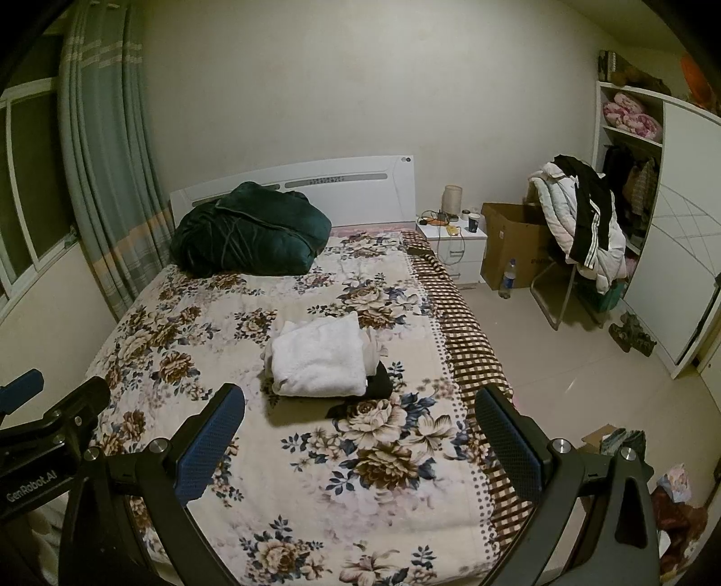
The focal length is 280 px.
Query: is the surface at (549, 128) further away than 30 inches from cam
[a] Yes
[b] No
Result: a
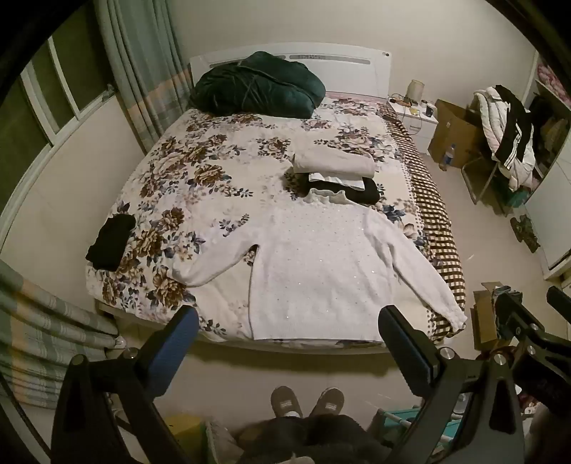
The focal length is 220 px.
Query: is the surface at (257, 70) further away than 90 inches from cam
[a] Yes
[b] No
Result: b
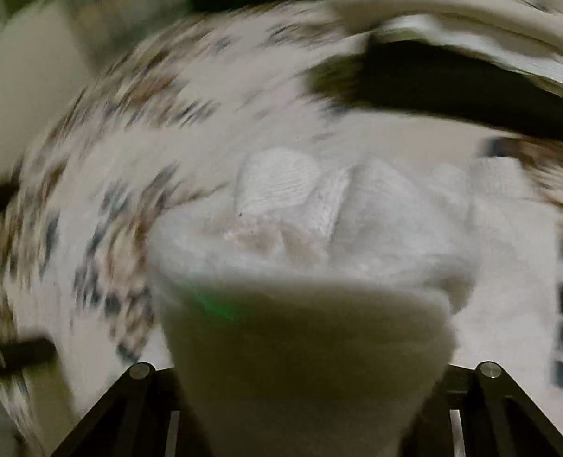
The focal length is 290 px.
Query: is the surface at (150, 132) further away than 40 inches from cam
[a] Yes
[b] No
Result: b
